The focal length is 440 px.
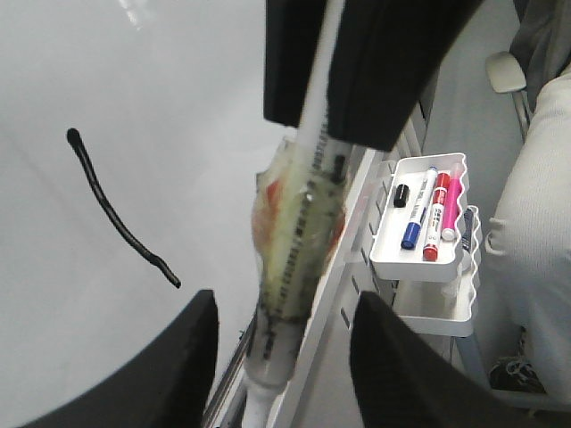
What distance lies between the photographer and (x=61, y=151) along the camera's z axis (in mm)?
177

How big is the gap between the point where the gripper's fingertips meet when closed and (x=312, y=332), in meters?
0.223

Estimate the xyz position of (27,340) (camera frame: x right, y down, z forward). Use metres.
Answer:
(-0.092, 0.051, 0.157)

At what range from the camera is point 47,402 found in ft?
0.526

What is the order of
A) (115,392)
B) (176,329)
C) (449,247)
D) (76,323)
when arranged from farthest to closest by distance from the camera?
(449,247), (76,323), (176,329), (115,392)

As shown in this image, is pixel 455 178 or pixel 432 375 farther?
pixel 455 178

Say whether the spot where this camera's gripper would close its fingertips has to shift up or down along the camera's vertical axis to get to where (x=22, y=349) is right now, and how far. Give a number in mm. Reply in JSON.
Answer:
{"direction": "down", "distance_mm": 21}

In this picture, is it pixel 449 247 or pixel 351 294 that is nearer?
pixel 351 294

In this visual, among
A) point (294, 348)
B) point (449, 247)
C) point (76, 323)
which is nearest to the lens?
point (294, 348)

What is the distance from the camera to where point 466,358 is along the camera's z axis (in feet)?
2.903

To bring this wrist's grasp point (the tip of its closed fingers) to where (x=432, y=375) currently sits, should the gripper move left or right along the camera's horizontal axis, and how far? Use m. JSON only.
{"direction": "right", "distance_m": 0.025}

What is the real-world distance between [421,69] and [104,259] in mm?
150

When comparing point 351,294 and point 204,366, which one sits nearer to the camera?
point 204,366

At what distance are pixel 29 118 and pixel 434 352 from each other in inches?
6.37

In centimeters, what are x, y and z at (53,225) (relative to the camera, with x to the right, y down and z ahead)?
(-8.9, 1.1, 17.1)

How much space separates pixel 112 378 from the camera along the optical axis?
0.238ft

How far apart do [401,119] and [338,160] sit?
17mm

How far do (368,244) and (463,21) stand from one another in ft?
1.283

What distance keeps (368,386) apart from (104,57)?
179 mm

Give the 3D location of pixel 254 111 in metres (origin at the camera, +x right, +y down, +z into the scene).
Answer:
(-0.021, -0.058, 0.300)

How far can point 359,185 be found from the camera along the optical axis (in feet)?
1.495

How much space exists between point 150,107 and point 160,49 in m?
0.034

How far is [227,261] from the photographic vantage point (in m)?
0.256

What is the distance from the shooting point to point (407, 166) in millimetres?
595

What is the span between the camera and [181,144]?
0.774ft

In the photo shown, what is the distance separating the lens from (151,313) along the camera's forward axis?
0.673 feet

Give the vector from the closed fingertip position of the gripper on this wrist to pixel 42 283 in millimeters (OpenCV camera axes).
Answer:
(-90, -1, 48)
